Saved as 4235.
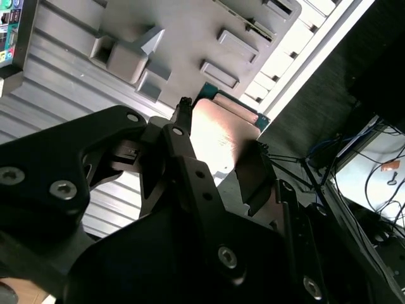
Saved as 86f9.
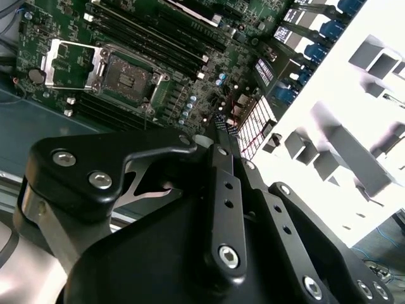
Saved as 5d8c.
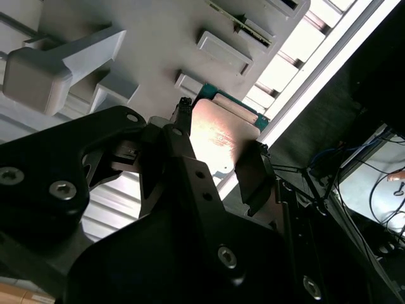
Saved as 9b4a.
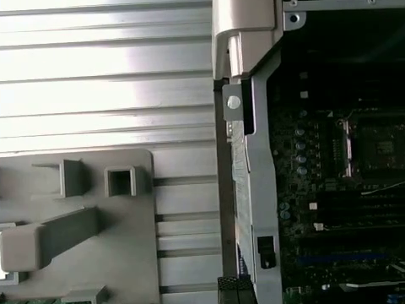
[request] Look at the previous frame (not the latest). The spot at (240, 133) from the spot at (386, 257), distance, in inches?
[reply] 81.7
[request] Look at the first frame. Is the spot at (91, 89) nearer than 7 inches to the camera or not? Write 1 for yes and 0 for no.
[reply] 0
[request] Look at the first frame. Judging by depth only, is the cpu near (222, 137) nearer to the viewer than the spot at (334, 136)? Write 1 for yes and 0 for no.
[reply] 1
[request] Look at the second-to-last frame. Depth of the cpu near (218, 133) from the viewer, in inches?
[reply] 5.7
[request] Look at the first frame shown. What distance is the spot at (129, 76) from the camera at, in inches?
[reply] 8.9
